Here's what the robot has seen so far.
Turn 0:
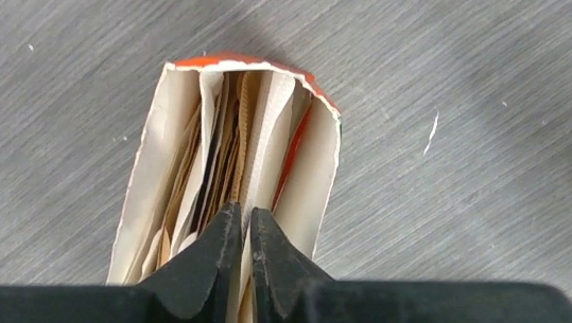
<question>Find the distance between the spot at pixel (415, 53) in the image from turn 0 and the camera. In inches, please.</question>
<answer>Roughly 10 inches.</answer>
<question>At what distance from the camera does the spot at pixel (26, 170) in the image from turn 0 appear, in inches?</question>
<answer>Roughly 10 inches.</answer>
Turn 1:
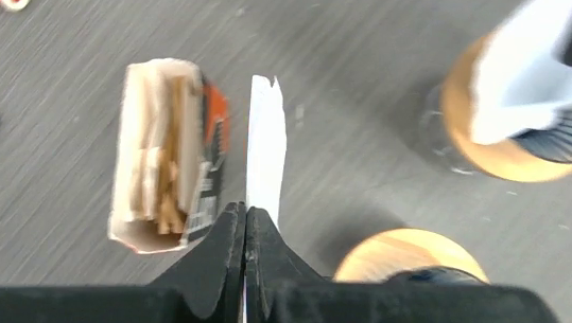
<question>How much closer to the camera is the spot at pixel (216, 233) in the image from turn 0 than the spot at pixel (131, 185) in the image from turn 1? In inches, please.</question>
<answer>9 inches.</answer>
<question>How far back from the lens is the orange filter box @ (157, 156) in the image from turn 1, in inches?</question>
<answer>Roughly 14 inches.</answer>
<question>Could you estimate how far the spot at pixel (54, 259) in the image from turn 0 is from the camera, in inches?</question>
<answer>Roughly 11 inches.</answer>
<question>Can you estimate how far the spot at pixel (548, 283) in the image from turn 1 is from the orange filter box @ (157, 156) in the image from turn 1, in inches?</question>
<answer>Roughly 15 inches.</answer>
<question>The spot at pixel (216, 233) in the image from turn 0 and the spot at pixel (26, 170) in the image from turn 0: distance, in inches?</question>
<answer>Roughly 8 inches.</answer>
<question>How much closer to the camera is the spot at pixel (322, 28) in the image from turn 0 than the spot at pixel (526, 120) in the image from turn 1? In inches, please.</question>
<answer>2 inches.</answer>
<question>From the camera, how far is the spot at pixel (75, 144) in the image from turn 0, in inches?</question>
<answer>Roughly 10 inches.</answer>
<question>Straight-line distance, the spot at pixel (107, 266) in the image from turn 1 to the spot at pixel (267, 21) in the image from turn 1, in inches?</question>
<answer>Roughly 12 inches.</answer>
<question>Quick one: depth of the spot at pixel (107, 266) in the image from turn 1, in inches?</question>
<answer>Roughly 18 inches.</answer>
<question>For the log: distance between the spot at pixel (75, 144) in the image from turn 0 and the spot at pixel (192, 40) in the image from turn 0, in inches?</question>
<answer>Roughly 4 inches.</answer>
